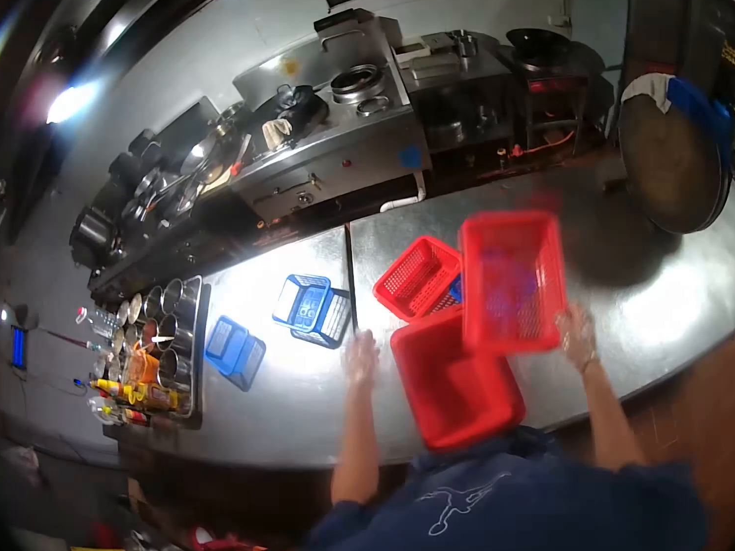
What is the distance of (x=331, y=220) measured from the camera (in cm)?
205.9

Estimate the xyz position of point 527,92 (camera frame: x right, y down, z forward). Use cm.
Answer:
(93.0, -112.5, 138.9)

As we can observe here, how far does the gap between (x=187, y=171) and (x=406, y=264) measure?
159.3cm

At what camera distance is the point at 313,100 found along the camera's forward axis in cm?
174.4

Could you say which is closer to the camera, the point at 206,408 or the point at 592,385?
the point at 592,385

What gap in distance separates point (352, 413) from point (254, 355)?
57.0cm

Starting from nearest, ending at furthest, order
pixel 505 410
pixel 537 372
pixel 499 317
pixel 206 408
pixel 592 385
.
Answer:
pixel 592 385 → pixel 505 410 → pixel 499 317 → pixel 537 372 → pixel 206 408

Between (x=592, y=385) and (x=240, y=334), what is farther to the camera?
(x=240, y=334)

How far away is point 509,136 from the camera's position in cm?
167.6

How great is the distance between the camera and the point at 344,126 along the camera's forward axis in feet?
4.936

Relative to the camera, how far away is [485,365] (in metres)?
0.564

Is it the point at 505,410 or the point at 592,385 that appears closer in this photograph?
the point at 592,385

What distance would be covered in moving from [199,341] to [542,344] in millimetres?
1180

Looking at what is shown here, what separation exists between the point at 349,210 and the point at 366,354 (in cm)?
153.9

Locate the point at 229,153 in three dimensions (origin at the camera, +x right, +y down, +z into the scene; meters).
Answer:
(-0.909, -0.777, 1.694)

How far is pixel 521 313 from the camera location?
1.810 feet

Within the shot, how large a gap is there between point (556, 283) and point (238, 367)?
96.3 centimetres

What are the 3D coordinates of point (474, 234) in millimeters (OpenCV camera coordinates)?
(210, -83, 570)

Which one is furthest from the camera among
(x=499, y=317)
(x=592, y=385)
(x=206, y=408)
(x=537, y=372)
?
(x=206, y=408)

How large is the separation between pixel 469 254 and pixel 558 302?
7.88 inches

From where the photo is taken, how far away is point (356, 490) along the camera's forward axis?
1.319 feet

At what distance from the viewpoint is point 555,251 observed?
48.2 cm

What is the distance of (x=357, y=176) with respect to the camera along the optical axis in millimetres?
1710
